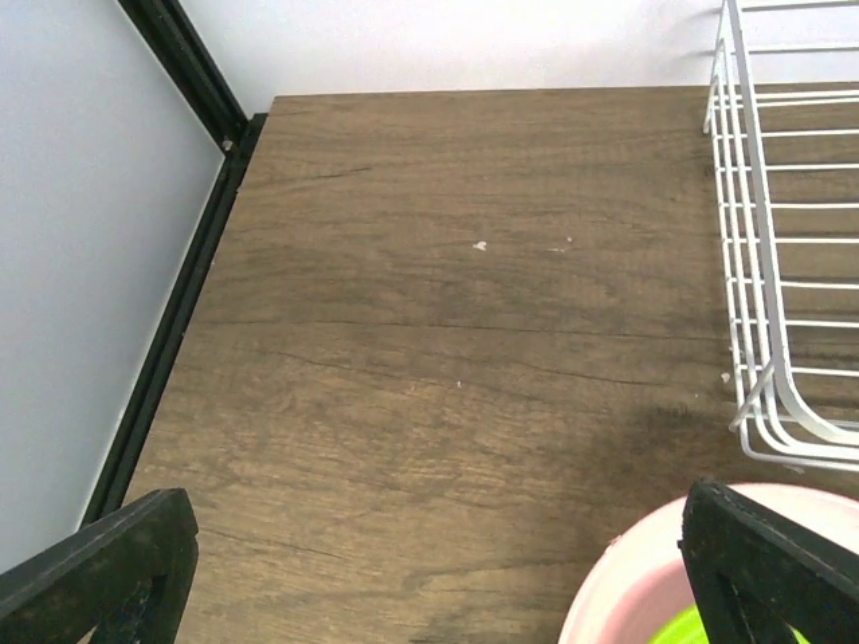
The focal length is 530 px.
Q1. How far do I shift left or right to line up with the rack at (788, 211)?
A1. 0.244 m right

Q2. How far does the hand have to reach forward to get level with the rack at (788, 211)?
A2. 0.288 m

